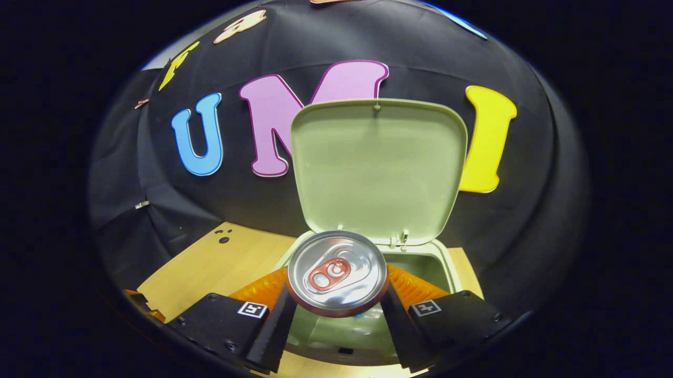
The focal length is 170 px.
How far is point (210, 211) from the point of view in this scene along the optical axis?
2.312ft

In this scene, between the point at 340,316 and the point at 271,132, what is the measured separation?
405 millimetres

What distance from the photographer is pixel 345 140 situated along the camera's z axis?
16.2 centimetres

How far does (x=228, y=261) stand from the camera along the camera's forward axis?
1.643 feet

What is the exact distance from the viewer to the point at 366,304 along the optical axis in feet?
0.243

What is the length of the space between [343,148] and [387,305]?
0.160 m

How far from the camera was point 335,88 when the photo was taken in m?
0.273

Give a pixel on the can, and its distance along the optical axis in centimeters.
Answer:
(337, 272), 8.1 centimeters

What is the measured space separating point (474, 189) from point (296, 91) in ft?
1.618

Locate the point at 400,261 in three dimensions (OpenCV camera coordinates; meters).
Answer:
(0.089, 0.105, 0.206)

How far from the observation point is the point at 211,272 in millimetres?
427

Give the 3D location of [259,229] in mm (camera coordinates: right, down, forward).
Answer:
(-332, 172, 672)

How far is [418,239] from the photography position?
0.197 meters

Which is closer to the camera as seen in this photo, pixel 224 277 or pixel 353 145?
pixel 353 145

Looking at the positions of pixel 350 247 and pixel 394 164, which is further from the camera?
pixel 394 164

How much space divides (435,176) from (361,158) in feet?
0.266

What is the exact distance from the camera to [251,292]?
81 millimetres

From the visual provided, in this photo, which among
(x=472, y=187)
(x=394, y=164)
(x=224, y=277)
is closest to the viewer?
(x=394, y=164)
